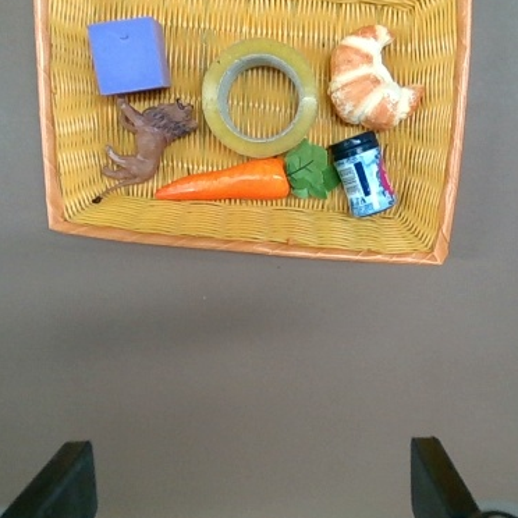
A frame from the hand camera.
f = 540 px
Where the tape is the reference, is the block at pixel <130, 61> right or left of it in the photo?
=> left
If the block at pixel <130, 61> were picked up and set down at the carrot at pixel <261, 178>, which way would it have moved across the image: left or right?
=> right
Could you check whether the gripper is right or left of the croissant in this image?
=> left
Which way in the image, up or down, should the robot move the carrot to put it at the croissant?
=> up
